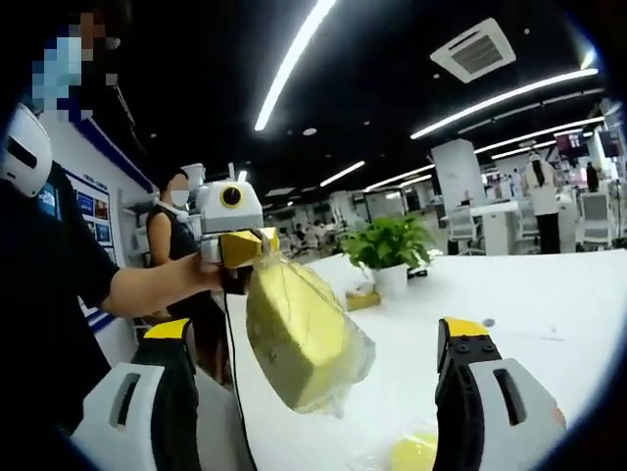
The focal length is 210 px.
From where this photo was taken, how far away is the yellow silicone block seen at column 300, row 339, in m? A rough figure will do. Its depth is about 0.08 m.
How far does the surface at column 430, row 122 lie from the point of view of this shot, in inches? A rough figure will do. Estimated at 131 in.
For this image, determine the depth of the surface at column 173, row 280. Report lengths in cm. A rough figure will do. The depth is 25 cm.
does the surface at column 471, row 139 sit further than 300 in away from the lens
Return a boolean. false
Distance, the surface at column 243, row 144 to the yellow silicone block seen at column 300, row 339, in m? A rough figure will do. Just about 3.71 m.
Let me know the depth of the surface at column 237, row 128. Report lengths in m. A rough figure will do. 2.72 m from the camera.
